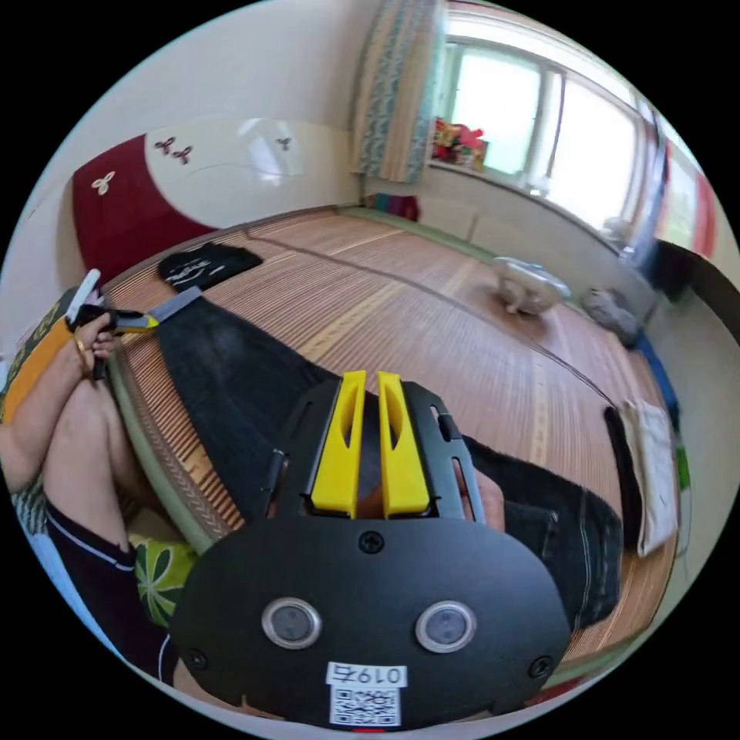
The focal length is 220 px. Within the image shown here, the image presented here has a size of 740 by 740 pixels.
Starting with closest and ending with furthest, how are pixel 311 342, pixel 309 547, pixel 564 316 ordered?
pixel 309 547 < pixel 311 342 < pixel 564 316

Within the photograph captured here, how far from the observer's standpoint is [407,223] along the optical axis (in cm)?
168.8

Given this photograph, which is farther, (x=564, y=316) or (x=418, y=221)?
(x=418, y=221)

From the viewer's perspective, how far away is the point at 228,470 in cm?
31.6

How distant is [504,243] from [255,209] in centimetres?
204.3

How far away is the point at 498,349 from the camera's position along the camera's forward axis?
2.146 feet

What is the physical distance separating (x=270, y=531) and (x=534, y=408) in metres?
0.672

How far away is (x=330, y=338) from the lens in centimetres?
56.4

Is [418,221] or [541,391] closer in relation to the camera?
[541,391]

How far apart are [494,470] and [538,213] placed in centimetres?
212.4

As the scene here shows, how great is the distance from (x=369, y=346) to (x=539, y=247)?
78.06 inches

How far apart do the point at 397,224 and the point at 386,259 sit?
929mm

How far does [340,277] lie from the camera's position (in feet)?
2.666

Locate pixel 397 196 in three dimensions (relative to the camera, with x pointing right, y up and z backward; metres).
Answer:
(0.240, 1.775, -1.724)

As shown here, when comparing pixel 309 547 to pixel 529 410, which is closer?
pixel 309 547

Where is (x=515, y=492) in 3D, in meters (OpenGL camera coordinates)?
(0.275, -0.229, -0.329)

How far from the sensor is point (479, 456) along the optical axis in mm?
377

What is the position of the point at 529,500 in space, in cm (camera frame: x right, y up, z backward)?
(30.6, -24.8, -31.5)

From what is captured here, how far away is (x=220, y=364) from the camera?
0.452m

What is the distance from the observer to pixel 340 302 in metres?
0.681

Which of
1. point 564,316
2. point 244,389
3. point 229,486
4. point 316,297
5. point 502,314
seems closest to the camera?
point 229,486

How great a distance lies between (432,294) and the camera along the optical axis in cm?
82.1

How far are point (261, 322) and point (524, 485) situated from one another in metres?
0.764
